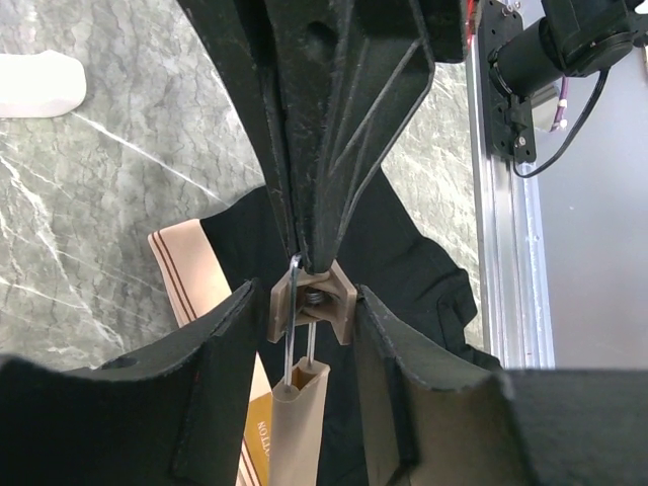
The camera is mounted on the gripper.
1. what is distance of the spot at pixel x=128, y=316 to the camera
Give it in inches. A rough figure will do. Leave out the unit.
9
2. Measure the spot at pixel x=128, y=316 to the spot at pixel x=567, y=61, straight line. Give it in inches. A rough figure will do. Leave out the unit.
17
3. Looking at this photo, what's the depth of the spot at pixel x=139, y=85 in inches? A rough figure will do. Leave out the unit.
11
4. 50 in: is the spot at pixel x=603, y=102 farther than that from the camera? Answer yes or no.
no
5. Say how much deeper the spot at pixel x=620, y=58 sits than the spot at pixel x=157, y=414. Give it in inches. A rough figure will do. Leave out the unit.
12
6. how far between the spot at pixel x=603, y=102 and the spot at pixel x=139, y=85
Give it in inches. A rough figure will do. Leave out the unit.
24
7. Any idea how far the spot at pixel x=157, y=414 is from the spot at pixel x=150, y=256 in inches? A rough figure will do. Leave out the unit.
8
